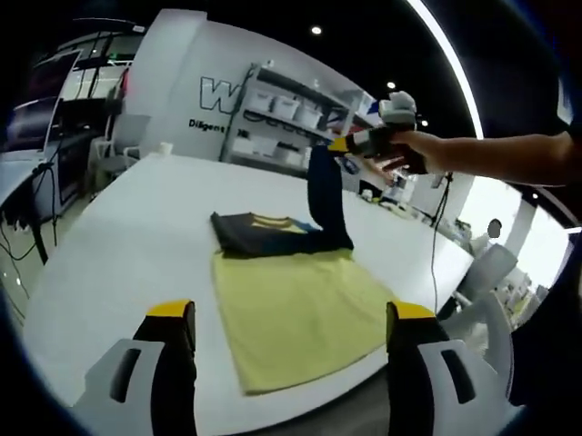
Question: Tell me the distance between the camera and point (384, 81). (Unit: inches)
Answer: 114.0

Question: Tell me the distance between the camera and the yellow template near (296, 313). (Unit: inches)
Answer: 10.4

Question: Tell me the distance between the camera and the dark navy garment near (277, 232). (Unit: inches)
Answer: 19.0

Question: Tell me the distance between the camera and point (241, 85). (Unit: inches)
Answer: 86.1

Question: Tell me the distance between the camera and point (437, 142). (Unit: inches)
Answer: 9.2

